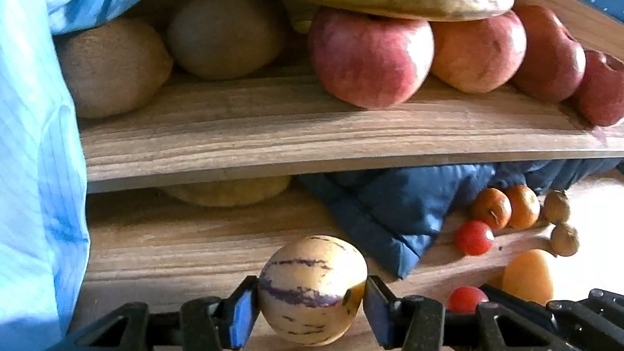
Estimate the distance from the camera to the small brown fruit at column 564, row 238.
a: 20.9 centimetres
b: 12.0 centimetres
a: 20.9 centimetres
The pale striped round melon-like fruit at column 312, row 282 and the cherry tomato at column 474, row 238: which of them is farther from the lens?
a: the cherry tomato
b: the pale striped round melon-like fruit
a: the cherry tomato
Taking depth into account, what's the distance between the cherry tomato at column 474, row 238 and the small brown fruit at column 564, row 238?
a: 8.9 centimetres
b: 16.9 centimetres
a: 8.9 centimetres
